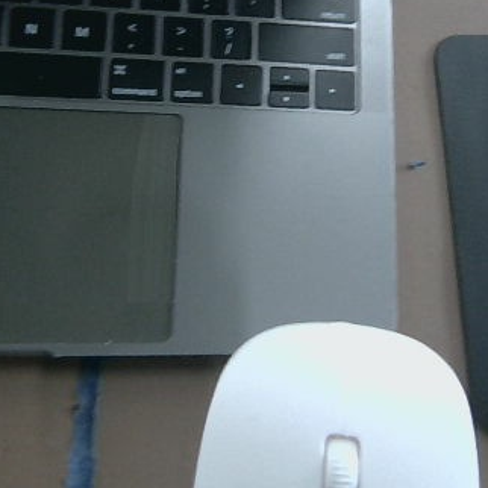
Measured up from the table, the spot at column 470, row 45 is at 0.0 cm.
